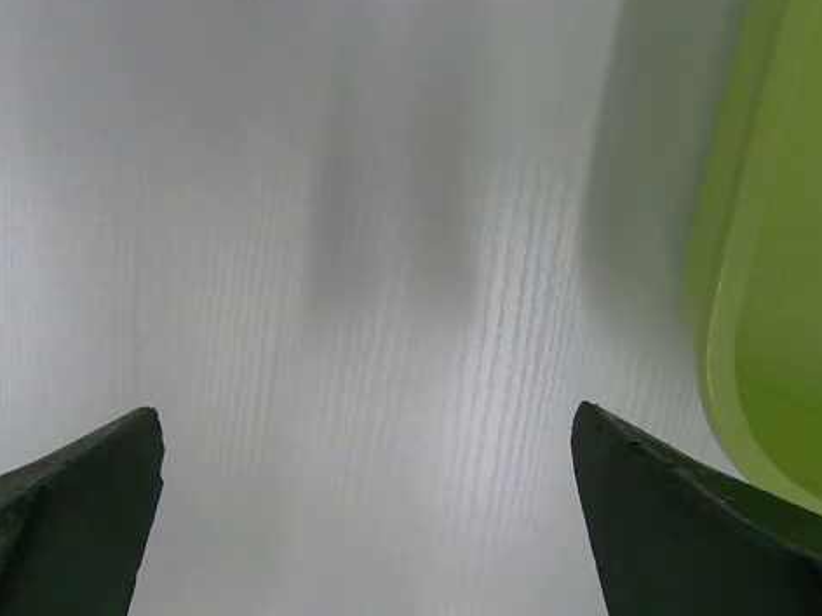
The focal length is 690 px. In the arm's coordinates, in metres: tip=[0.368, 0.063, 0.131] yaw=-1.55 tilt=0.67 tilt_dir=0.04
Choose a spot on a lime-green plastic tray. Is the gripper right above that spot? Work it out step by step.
Lime-green plastic tray: pixel (817, 235)
Going straight down, the gripper lands at: (376, 321)
Gap right in the picture ≈ 0.163 m
Gap up in the picture ≈ 0.036 m
Picture right, in the arm's axes = (cos(yaw), sin(yaw)) = (cos(-1.55), sin(-1.55)) = (0.021, -1.000)
Picture up, in the arm's axes = (-sin(yaw), cos(yaw)) = (1.000, 0.021)
Move = gap right · picture right + gap up · picture up = 0.163 · (0.021, -1.000) + 0.036 · (1.000, 0.021) = (0.039, -0.162) m
Target = tip + move = (0.368, 0.063) + (0.039, -0.162) = (0.407, -0.099) m
Length of the move = √(0.039² + (-0.162)²) = 0.167 m
Lined up (within 0.02 m)? 0.167 ≥ 0.02, so no
